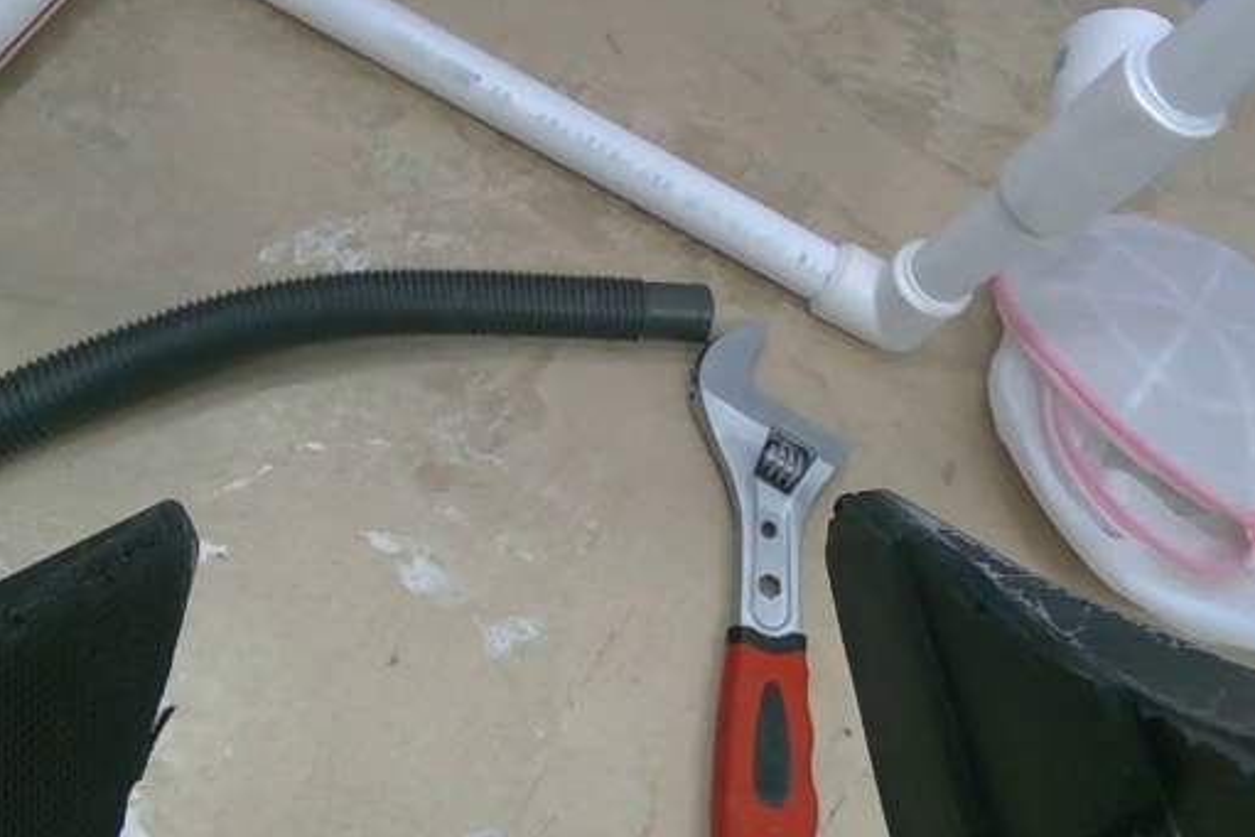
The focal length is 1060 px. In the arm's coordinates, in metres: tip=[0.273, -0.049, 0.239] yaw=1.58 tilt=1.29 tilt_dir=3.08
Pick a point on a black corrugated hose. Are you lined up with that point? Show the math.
Black corrugated hose: at (173, 347)
Spot straight below the gripper: (407, 707)
Gap right in the image ≈ -0.088 m
Gap up in the image ≈ 0.110 m
Image right, in the arm's axes = (cos(yaw), sin(yaw)) = (cos(1.58), sin(1.58)) = (-0.009, 1.000)
Image up, in the arm's axes = (-sin(yaw), cos(yaw)) = (-1.000, -0.009)
Move = gap right × image right + gap up × image up = -0.088 × (-0.009, 1.000) + 0.110 × (-1.000, -0.009) = (-0.109, -0.089) m
New position = tip + move = (0.273, -0.049) + (-0.109, -0.089) = (0.164, -0.138) m
Length of the move = √((-0.109)² + (-0.089)²) = 0.141 m
Lined up (within 0.02 m)? 0.141 ≥ 0.02, so no
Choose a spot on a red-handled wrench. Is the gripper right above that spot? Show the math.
Red-handled wrench: at (779, 452)
Spot straight below the gripper: (407, 707)
Gap right in the image ≈ 0.133 m
Gap up in the image ≈ 0.094 m
Image right, in the arm's axes = (cos(yaw), sin(yaw)) = (cos(1.58), sin(1.58)) = (-0.009, 1.000)
Image up, in the arm's axes = (-sin(yaw), cos(yaw)) = (-1.000, -0.009)
Move = gap right × image right + gap up × image up = 0.133 × (-0.009, 1.000) + 0.094 × (-1.000, -0.009) = (-0.095, 0.132) m
New position = tip + move = (0.273, -0.049) + (-0.095, 0.132) = (0.178, 0.083) m
Length of the move = √((-0.095)² + 0.132²) = 0.163 m
Lined up (within 0.02 m)? 0.163 ≥ 0.02, so no
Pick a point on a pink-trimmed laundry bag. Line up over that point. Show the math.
Pink-trimmed laundry bag: at (1214, 462)
Spot straight below the gripper: (407, 707)
Gap right in the image ≈ 0.298 m
Gap up in the image ≈ 0.090 m
Image right, in the arm's axes = (cos(yaw), sin(yaw)) = (cos(1.58), sin(1.58)) = (-0.009, 1.000)
Image up, in the arm's axes = (-sin(yaw), cos(yaw)) = (-1.000, -0.009)
Move = gap right × image right + gap up × image up = 0.298 × (-0.009, 1.000) + 0.090 × (-1.000, -0.009) = (-0.093, 0.297) m
New position = tip + move = (0.273, -0.049) + (-0.093, 0.297) = (0.180, 0.248) m
Length of the move = √((-0.093)² + 0.297²) = 0.311 m
Already lined up (within 0.02 m)? 0.311 ≥ 0.02, so no
